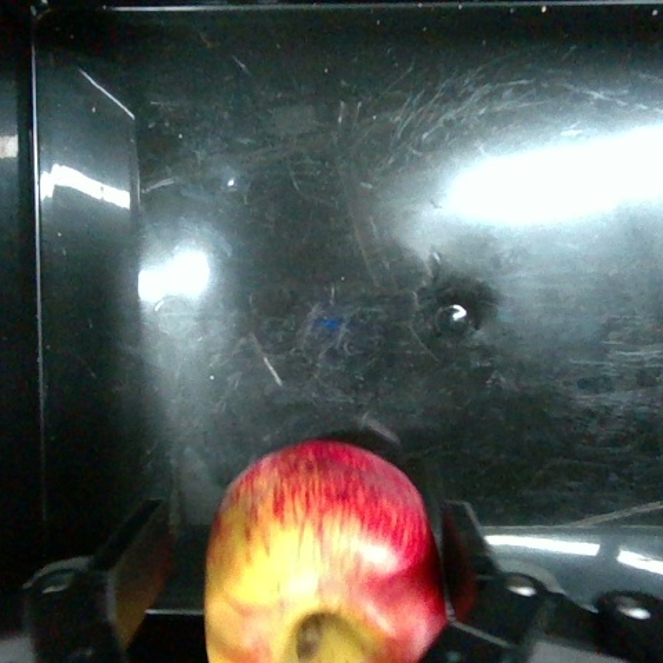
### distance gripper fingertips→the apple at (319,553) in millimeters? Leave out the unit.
47

